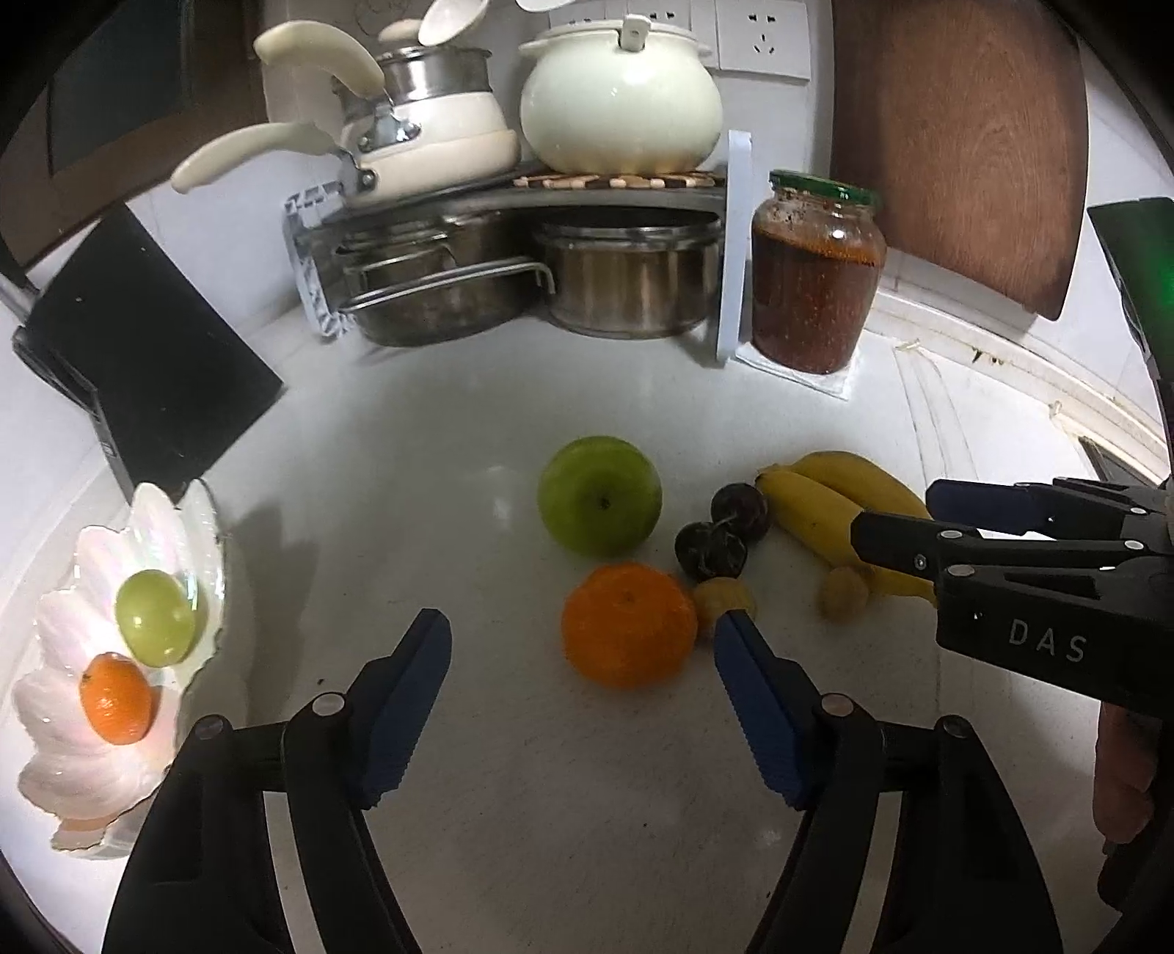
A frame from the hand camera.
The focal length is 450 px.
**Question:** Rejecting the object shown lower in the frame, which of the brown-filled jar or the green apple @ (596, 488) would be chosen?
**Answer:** The brown-filled jar.

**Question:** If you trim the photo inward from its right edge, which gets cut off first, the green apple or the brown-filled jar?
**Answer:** The brown-filled jar.

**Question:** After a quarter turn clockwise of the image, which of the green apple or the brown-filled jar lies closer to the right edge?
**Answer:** The brown-filled jar.

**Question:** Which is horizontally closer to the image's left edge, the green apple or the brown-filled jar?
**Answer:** The green apple.

